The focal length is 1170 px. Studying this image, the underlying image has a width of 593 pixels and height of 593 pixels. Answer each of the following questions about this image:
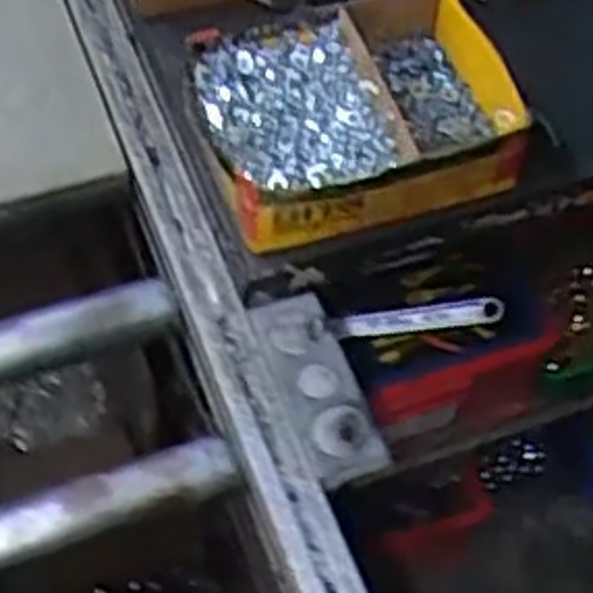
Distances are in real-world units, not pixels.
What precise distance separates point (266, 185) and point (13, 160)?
219 millimetres

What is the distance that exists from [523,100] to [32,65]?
16.48 inches

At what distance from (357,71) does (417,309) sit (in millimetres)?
319

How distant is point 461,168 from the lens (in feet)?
2.915

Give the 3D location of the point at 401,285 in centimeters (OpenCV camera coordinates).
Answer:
(10.8, -1.2, 119.6)

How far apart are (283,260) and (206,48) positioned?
0.600 ft

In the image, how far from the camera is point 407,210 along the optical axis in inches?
35.94

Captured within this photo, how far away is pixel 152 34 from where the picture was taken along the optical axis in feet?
3.404

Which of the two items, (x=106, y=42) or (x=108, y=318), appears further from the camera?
(x=106, y=42)

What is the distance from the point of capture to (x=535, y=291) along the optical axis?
1.287 m

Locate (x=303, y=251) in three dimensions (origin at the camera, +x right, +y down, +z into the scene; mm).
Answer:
(6, -35, 904)

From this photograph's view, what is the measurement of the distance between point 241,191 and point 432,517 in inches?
29.96

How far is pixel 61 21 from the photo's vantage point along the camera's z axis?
1.053 meters

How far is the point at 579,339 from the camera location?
1.261 m

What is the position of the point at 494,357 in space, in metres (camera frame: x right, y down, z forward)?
(0.205, 0.063, 1.206)

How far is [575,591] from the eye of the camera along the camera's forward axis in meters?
1.514

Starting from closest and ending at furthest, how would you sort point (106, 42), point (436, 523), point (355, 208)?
point (355, 208) < point (106, 42) < point (436, 523)

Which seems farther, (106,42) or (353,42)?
(106,42)

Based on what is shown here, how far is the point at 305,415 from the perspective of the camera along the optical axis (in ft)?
2.765

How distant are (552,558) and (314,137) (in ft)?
2.716

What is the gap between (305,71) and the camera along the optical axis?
950 mm

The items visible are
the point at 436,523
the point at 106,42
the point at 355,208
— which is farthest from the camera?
the point at 436,523
